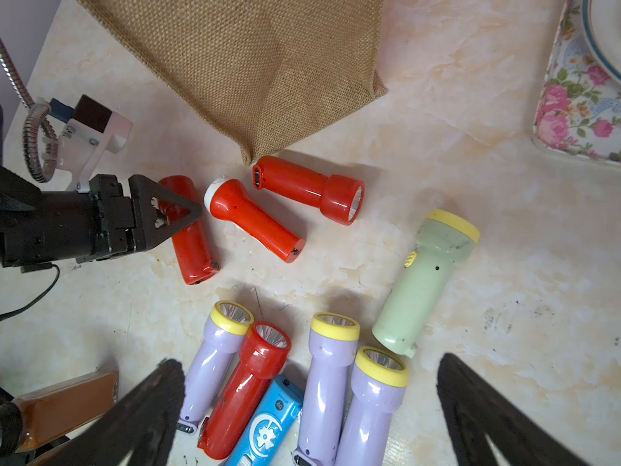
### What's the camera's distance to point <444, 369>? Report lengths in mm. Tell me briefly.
It's roughly 94 mm from the lens.

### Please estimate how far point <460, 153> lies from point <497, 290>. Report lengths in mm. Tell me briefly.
Somewhere around 131 mm.

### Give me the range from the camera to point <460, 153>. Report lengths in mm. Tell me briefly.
Depth: 269 mm.

